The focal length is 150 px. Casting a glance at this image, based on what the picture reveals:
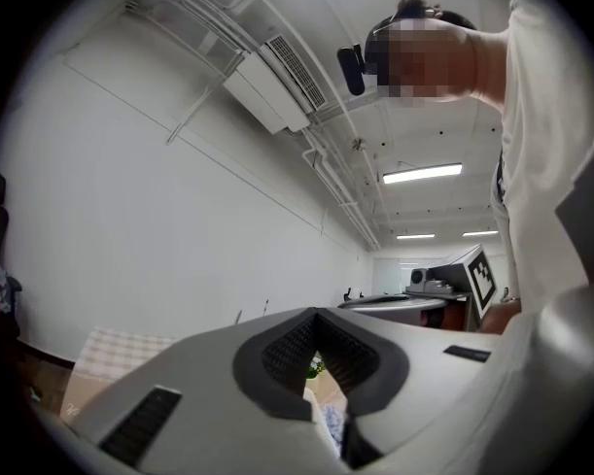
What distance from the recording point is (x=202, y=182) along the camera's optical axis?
121.5 cm

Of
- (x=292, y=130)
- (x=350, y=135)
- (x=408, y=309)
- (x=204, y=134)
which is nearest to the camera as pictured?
(x=408, y=309)

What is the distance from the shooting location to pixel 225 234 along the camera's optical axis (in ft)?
4.556

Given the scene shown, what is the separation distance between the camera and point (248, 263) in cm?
157.0

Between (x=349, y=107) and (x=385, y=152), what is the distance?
1.093m

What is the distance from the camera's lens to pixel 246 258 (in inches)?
61.11

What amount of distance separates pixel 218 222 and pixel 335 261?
2.391 m

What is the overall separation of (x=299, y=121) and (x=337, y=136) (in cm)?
102.4

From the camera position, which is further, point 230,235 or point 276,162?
point 276,162

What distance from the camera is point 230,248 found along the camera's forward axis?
142.7cm

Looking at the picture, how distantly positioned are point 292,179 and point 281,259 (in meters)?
1.215

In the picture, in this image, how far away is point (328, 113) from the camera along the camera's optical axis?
1.639 metres

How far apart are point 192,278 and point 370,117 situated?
294.0 cm

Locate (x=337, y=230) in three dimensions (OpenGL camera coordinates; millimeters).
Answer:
(894, 150, -3129)

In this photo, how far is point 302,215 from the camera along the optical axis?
2.307 meters

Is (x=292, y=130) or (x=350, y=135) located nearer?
(x=292, y=130)

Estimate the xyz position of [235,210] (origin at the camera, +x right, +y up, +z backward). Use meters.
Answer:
(-0.645, 0.284, -1.482)

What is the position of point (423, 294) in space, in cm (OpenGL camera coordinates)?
(14.3, -6.7, -12.7)

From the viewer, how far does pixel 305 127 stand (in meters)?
1.525

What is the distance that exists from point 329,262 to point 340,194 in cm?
131.8

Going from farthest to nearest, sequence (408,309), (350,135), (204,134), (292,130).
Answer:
(350,135) > (292,130) > (204,134) > (408,309)

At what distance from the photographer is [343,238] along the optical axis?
329.6 centimetres

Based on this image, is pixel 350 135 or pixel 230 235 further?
pixel 350 135
